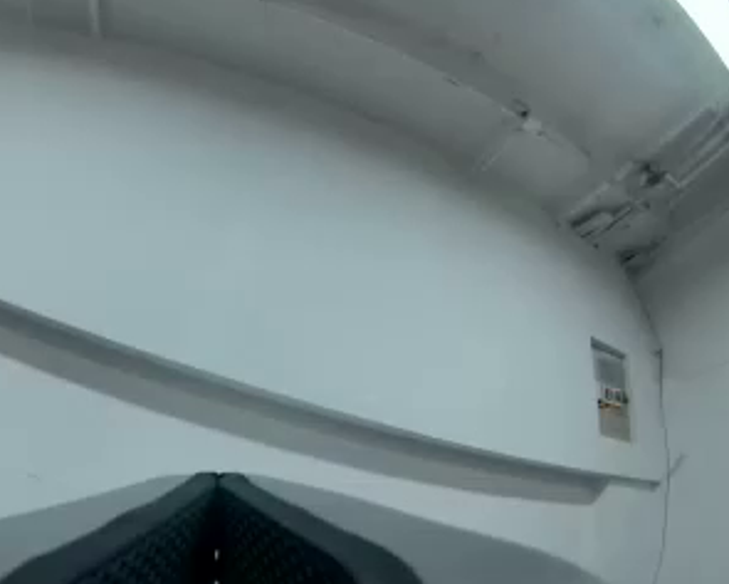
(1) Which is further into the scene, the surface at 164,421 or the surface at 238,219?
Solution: The surface at 238,219.
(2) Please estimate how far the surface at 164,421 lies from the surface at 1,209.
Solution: About 100.6 cm.
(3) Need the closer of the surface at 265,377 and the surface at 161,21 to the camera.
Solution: The surface at 265,377.
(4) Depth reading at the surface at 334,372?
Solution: About 129.3 cm.
